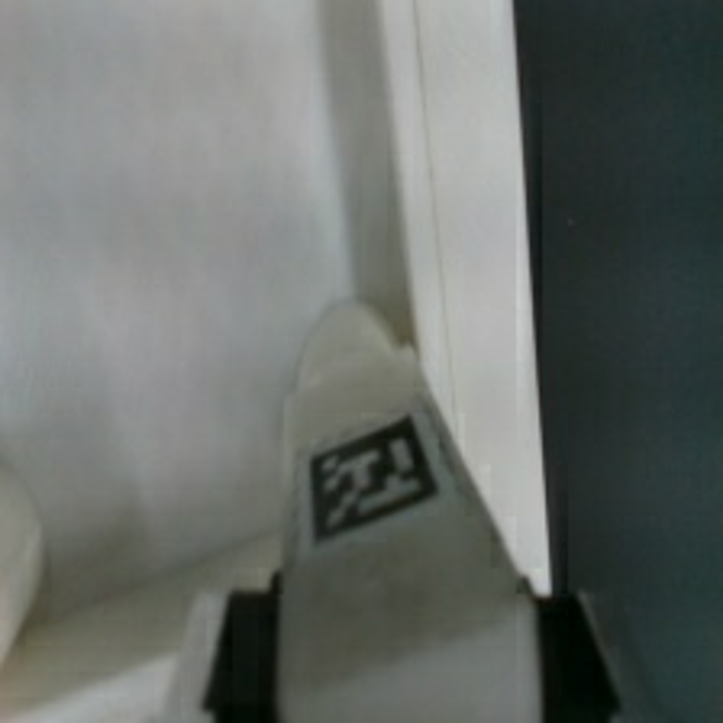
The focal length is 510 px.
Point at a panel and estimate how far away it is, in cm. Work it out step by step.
Pixel: (453, 195)
Edges: (414, 302), (529, 290)
Span in the image = √((529 - 414)² + (302 - 290)²) = 116 px
Real span ≈ 2.8 cm
Depth = focal length · real span / span in the image = 510 · 2.8 / 116 = 12.3 cm
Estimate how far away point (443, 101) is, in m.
0.116
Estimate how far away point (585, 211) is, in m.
0.150
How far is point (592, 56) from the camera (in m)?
0.143
